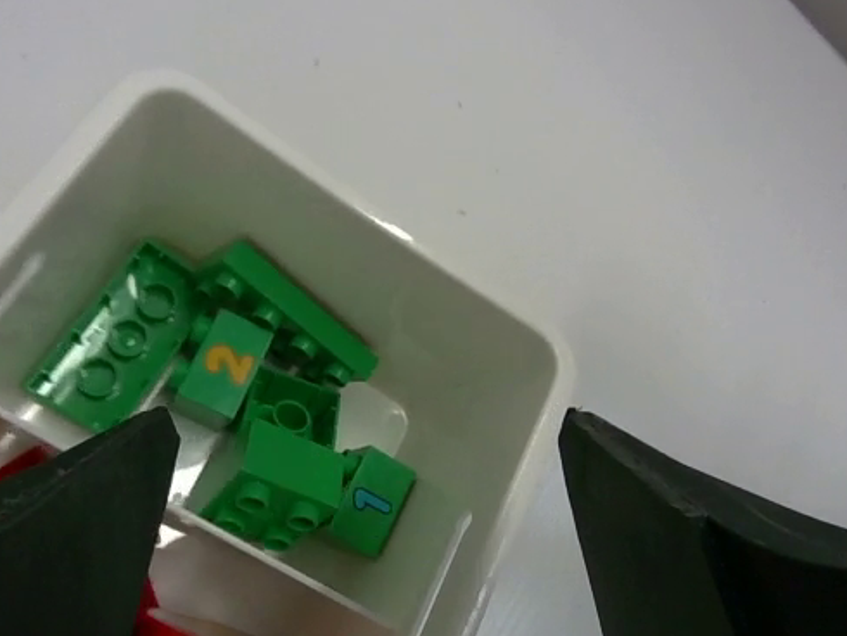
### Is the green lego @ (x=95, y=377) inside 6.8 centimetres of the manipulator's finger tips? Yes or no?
no

